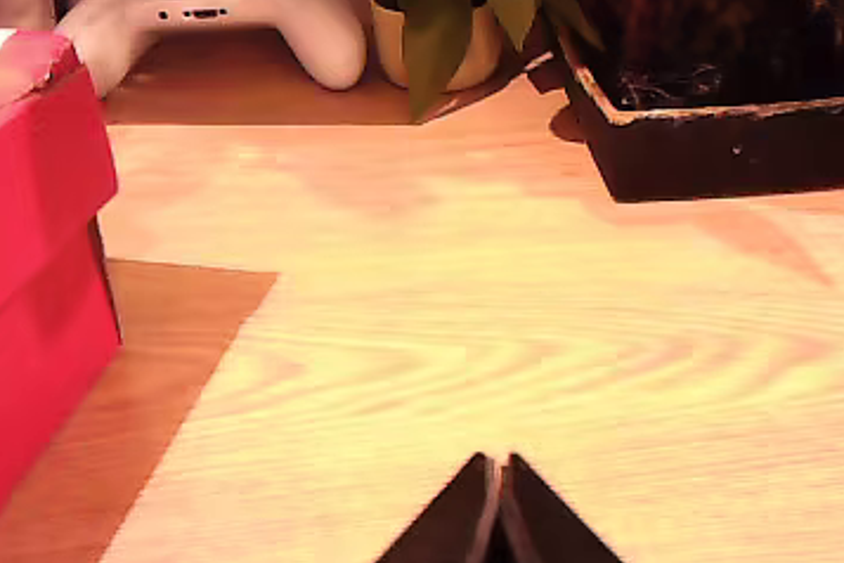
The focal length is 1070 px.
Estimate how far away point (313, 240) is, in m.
0.432
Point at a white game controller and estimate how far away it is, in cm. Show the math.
Pixel: (147, 3)
Opposite edges: (57, 26), (355, 17)
Span in pixels = √((355 − 57)² + (26 − 17)²) = 298 px
Physical span ≈ 14.7 cm
Distance from the camera = focal length × physical span / span in pixels = 1070 × 14.7 / 298 = 52.8 cm
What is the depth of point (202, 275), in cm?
41.2
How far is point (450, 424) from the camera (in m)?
0.338
